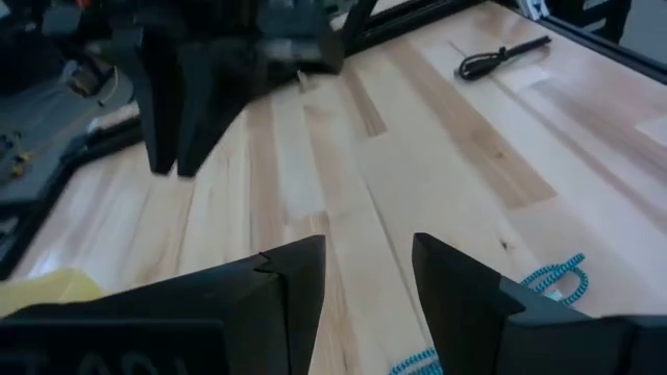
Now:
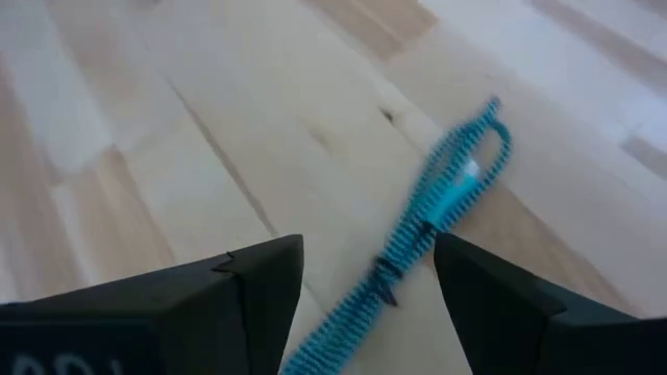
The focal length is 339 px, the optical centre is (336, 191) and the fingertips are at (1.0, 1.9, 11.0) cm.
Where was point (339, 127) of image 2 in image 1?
[468, 243]
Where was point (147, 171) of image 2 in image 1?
[341, 233]
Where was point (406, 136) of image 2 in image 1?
[513, 262]
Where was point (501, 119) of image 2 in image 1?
[582, 268]
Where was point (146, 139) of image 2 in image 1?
[345, 213]
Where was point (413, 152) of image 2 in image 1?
[514, 272]
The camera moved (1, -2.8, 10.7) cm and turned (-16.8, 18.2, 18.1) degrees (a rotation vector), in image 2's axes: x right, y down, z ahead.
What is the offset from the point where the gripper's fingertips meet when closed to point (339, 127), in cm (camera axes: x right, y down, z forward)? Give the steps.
In image 1: (468, 243)
Lens distortion: small, but the point shifts too little to triangulate reliably
Estimated depth ≈ 16.7 cm
Right of the camera = (x - centre x) × depth / focal length = (339 - 336) × 16.7 / 339 = 0.1 cm
Down from the camera = (y - centre y) × depth / focal length = (127 - 191) × 16.7 / 339 = -3.2 cm
From the fingertips = (right, down, depth) - fingertips = (0.1, -3.2, 16.7) - (1.0, 1.9, 11.0) = (-0.9, -5.1, 5.7) cm
If I closed now, would that point be between the fingertips? no
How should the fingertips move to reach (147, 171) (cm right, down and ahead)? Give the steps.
In image 1: (341, 233)
Lens distortion: small
Corrected for the turn = (341, 233) rotated by (16.8, -18.2, -18.1) degrees = (228, 147)
Shift in x = 228 - 147 = 81 px
Pixels from centre = 228 - 336 = -108 px
Depth = (focal length × move right - pixels from centre × move ahead) / shift = (339 × 1 - (-108) × 10.7) / 81 = (339 - (-1155.6)) / 81 = 1494.6 / 81 = 18.5 cm
Right of the camera = (x - centre x) × depth / focal length = (147 - 336) × 18.5 / 339 = -10.3 cm
Down from the camera = (y - centre y) × depth / focal length = (171 - 191) × 18.5 / 339 = -1.1 cm
From the fingertips = (right, down, depth) - fingertips = (-10.3, -1.1, 18.5) - (1.0, 1.9, 11.0) = (-11.3, -3.0, 7.5) cm
If I closed now, would that point be between the fingertips? no
